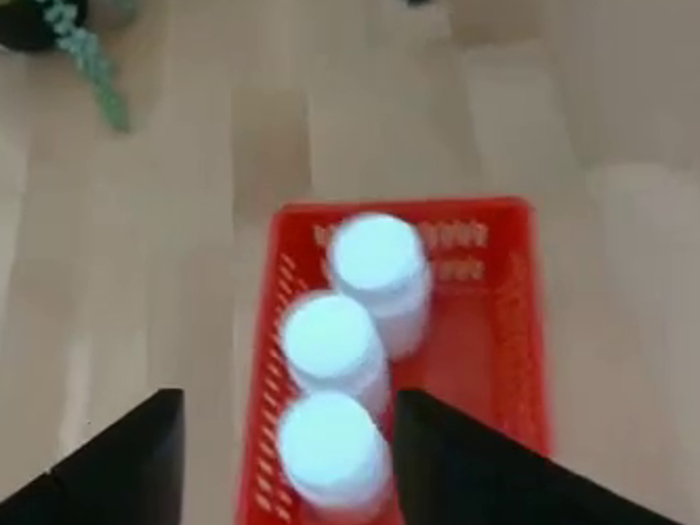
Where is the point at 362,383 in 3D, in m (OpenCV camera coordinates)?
(0.004, 0.046, 0.263)

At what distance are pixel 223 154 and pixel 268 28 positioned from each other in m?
0.106

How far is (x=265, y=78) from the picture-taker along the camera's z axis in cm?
44.4

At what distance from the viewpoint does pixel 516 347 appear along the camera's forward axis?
12.22 inches

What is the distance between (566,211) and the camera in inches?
14.65

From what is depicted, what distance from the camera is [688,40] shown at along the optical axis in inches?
16.39

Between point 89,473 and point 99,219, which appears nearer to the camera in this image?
point 89,473

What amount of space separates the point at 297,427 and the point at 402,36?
0.934 feet

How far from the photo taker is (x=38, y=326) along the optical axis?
1.217 ft

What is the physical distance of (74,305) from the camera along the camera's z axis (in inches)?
14.78

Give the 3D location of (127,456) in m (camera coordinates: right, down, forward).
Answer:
(-0.026, 0.023, 0.075)

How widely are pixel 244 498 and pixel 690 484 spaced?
0.610 ft

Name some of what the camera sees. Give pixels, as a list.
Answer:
- basket (394, 374)

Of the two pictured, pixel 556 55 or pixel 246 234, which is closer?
pixel 246 234

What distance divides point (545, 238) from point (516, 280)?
0.059m

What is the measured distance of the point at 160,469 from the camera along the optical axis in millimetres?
72

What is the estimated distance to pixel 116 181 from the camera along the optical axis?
1.368 ft

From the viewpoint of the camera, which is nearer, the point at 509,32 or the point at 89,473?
the point at 89,473
